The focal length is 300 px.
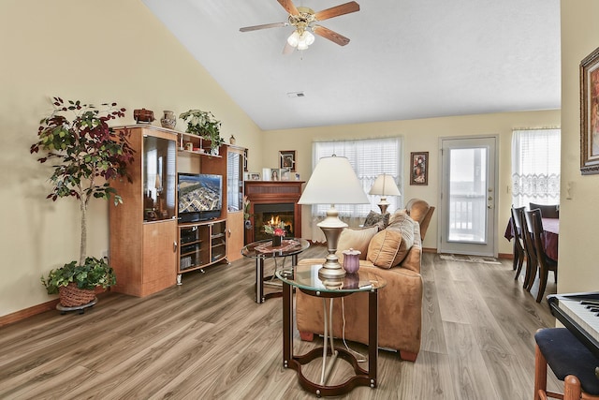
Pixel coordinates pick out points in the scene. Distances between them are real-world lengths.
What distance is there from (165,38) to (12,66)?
1975 millimetres

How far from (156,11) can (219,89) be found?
4.90ft

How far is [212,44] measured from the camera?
4.39m

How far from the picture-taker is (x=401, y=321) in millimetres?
2057

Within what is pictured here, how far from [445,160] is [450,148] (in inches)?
8.7

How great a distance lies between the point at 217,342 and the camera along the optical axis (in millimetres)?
2324

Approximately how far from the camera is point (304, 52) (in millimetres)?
4262

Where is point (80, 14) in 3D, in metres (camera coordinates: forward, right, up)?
(3.12, -2.26, 1.91)

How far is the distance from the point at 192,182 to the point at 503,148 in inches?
193

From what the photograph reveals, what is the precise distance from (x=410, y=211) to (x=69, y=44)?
4404 millimetres

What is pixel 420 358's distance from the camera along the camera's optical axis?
6.89 ft

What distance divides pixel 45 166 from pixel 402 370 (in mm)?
3506

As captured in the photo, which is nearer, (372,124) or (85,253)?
(85,253)

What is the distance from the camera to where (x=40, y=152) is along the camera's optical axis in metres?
2.83

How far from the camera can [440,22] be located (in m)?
3.42

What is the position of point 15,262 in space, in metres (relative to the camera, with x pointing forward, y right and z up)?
(2.69, -2.52, -0.56)

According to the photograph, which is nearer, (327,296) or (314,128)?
(327,296)

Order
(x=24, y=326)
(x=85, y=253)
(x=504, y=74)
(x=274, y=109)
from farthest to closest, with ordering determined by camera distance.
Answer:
1. (x=274, y=109)
2. (x=504, y=74)
3. (x=85, y=253)
4. (x=24, y=326)

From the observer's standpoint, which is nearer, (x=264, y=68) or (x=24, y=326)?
(x=24, y=326)

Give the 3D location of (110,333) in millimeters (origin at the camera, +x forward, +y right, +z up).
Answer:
(2453, -1527, -1076)

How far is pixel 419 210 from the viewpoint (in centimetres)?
404

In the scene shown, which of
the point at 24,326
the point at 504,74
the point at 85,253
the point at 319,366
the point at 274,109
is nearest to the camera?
the point at 319,366

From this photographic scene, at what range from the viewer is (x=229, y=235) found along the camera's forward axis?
4.68 metres
